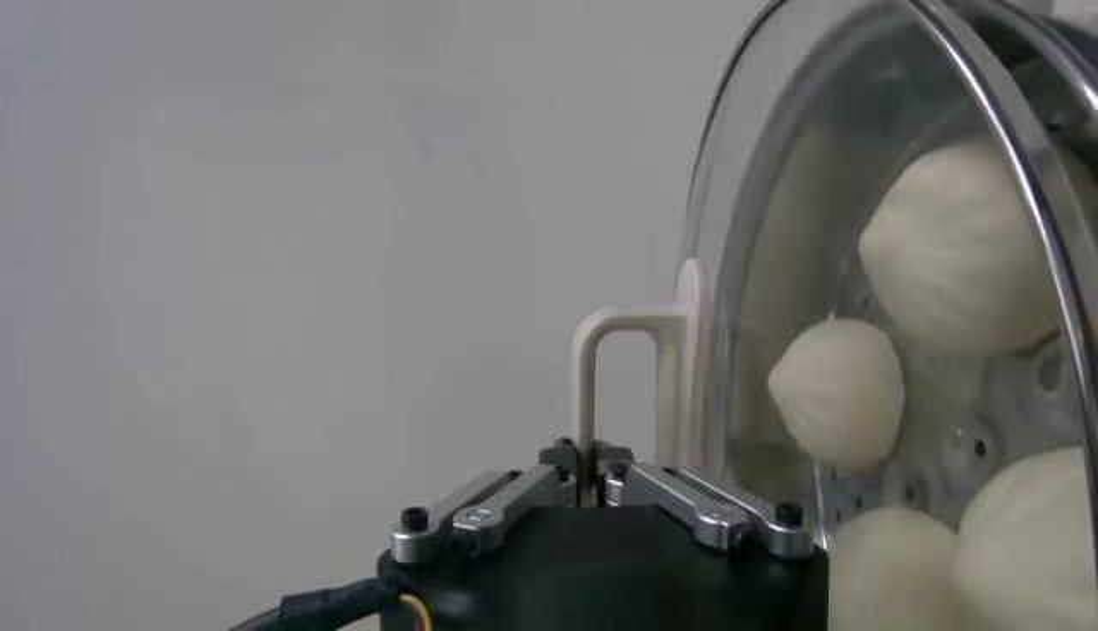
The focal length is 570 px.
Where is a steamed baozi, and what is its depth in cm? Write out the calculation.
Position in the image: (836, 379)
Endpoints: (809, 328), (875, 460)
Size in pixels = sqrt((875 - 809)**2 + (460 - 328)**2) = 148 px
Physical size ~ 7.2 cm
Depth = focal length * physical size / size in pixels = 570 * 7.2 / 148 = 27.7 cm
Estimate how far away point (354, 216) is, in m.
0.524
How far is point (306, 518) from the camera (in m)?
0.564
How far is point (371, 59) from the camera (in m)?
0.506
